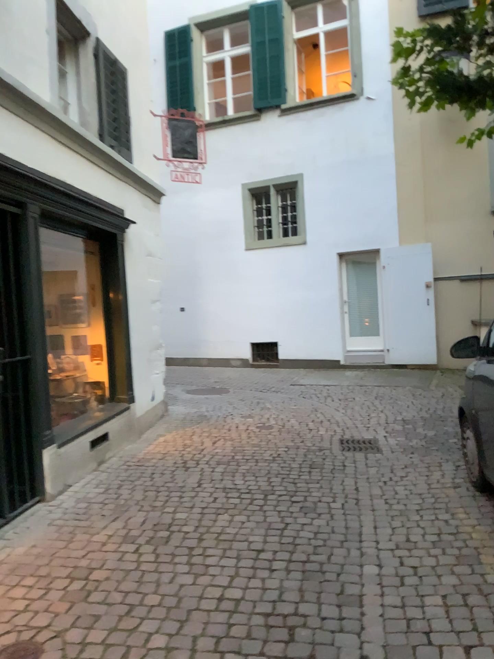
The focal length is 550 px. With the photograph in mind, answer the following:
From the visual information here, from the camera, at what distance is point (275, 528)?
3.39 m

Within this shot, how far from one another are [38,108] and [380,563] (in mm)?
4001

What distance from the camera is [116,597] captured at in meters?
2.63

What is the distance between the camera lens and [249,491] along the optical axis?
406cm

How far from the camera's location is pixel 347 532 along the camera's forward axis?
10.8 ft

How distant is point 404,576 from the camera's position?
2730mm

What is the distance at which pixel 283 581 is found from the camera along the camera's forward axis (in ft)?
8.95

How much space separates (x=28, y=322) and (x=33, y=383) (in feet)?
1.53

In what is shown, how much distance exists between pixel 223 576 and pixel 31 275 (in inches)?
101

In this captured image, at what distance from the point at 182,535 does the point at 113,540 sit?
41cm

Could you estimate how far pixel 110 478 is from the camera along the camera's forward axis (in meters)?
4.39

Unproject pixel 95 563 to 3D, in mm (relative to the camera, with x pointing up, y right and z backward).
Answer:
(-1317, -822, -2975)

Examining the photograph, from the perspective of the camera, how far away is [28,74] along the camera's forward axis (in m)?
4.15

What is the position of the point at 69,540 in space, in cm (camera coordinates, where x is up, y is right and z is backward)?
(-131, -106, -327)

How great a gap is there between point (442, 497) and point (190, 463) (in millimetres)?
2104

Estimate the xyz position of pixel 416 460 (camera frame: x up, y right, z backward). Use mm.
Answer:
(-1166, 1440, -4594)

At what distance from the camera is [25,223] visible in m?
4.04
